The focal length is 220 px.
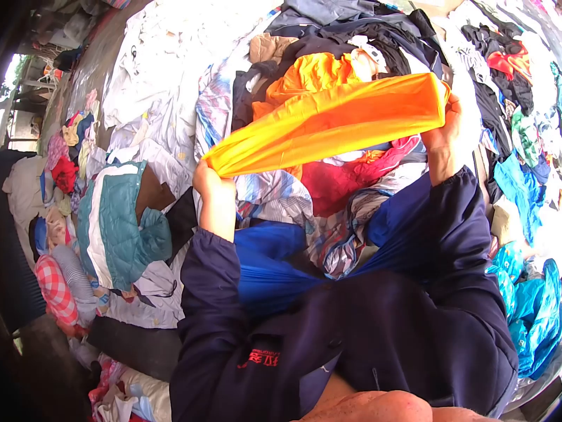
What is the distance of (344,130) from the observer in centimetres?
34.0

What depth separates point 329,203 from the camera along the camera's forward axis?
2.717 ft

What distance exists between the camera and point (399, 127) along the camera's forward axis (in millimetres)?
292

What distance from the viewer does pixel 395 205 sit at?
0.472m

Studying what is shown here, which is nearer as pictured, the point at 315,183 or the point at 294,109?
the point at 294,109

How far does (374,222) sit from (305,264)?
0.321 meters

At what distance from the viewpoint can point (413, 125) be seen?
0.279 m

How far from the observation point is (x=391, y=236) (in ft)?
1.459

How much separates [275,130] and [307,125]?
14.0 cm

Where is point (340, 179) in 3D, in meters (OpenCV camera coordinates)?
(0.221, -0.116, 0.773)

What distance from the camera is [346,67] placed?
0.559 meters

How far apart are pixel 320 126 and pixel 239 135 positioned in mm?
206

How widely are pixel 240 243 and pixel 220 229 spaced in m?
0.205

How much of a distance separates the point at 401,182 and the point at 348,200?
0.703ft

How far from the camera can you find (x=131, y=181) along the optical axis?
2.941 feet

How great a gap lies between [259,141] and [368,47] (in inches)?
20.57

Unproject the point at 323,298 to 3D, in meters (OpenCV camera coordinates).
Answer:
(0.073, 0.155, 0.354)

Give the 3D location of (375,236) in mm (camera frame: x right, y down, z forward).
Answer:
(327, 91, 696)

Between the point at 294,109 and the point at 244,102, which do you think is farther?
the point at 244,102

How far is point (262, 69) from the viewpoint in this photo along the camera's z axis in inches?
29.66
